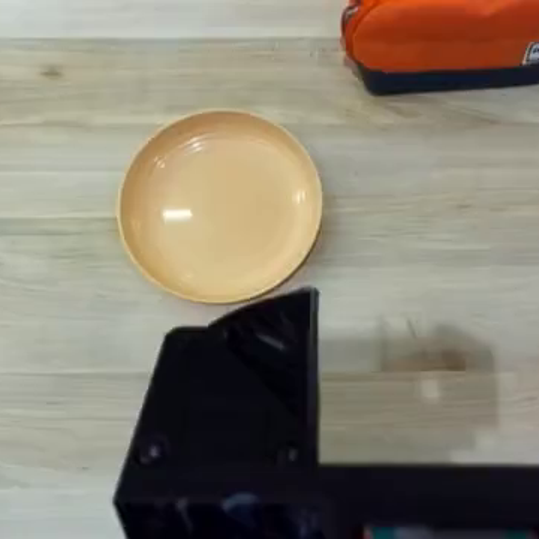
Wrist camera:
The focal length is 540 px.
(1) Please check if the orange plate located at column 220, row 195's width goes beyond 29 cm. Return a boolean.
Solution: false
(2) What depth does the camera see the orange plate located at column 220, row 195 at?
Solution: approx. 19.5 in
